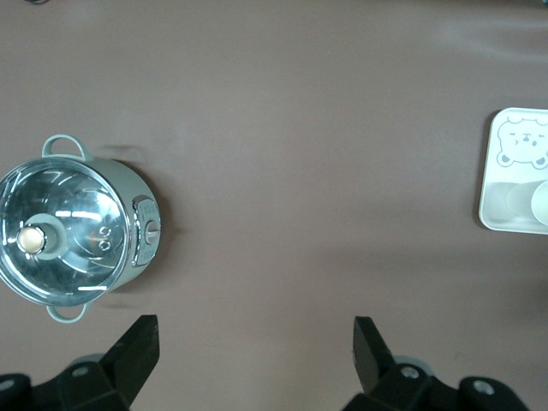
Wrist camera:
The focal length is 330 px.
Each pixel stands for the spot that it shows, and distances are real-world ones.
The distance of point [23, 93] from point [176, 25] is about 33.1 centimetres.
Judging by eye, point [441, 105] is 60.3 centimetres from the camera.
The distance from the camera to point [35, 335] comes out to 68.8 centimetres.
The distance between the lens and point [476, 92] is 59.8 centimetres.
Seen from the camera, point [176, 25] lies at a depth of 61.6 centimetres.
